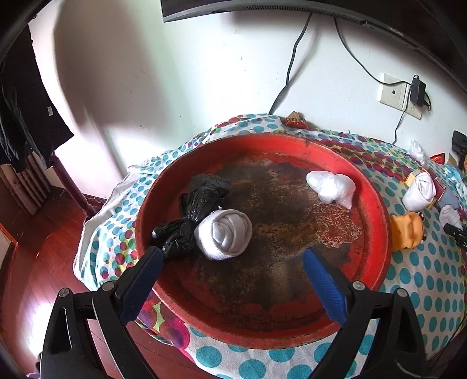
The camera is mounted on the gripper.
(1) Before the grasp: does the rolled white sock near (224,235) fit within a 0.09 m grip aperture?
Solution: Yep
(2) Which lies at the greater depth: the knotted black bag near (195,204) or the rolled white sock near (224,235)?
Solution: The knotted black bag
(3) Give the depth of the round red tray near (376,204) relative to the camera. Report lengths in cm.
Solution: 18.4 cm
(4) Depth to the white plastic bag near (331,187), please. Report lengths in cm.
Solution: 21.2 cm
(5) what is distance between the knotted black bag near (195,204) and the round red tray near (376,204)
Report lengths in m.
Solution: 0.237 m
